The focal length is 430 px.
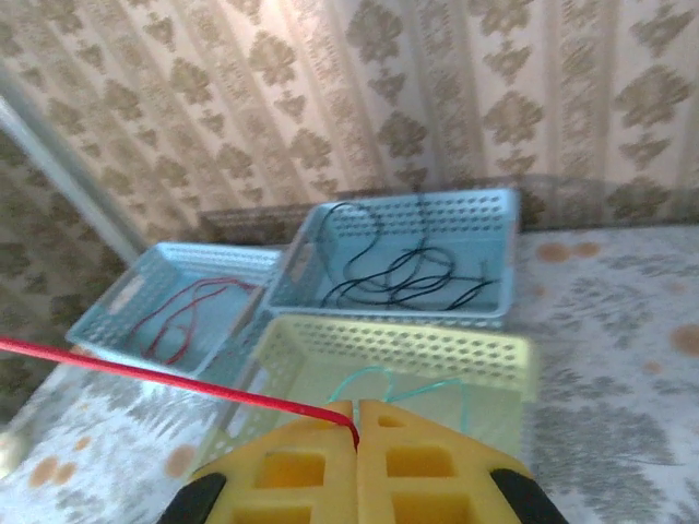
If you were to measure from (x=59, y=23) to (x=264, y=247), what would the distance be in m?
0.45

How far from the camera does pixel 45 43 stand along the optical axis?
623mm

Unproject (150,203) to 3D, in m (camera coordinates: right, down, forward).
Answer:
(-0.395, -0.113, 0.828)

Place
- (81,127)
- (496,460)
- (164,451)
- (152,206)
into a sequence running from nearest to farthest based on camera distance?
(496,460) < (164,451) < (81,127) < (152,206)

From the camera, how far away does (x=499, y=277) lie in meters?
0.54

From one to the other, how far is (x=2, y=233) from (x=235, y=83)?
48.8 centimetres

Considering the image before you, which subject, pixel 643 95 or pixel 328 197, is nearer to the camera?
pixel 643 95

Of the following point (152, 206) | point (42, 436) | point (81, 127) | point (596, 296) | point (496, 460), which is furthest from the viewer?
point (152, 206)

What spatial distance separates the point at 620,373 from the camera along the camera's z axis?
0.42 m

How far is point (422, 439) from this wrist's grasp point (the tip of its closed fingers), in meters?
0.02

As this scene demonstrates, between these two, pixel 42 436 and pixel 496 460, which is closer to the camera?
pixel 496 460

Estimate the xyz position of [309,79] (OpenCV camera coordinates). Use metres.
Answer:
(-0.056, -0.237, 0.552)

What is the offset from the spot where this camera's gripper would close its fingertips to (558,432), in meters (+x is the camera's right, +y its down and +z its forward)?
(0.192, 0.125, 0.303)

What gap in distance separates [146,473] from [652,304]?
61.2cm

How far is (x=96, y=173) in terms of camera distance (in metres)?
0.80

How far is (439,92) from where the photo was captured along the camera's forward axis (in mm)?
517

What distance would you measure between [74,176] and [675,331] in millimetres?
954

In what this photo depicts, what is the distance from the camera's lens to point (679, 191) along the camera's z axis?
52.0 cm

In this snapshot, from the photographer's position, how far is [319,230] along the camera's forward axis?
0.65 metres

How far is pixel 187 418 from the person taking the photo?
547mm

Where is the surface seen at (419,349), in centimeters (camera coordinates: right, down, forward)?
(7.2, 9.4, 45.5)

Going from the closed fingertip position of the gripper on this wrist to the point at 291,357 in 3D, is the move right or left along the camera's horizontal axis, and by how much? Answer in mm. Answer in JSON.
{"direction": "left", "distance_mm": 77}

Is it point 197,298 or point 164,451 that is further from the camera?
point 197,298

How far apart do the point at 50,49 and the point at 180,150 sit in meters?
0.22

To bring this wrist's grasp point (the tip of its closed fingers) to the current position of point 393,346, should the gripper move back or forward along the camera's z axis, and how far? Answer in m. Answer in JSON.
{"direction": "forward", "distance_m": 0.373}

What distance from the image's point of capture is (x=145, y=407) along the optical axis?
584 mm

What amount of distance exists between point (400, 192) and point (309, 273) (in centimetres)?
18.1
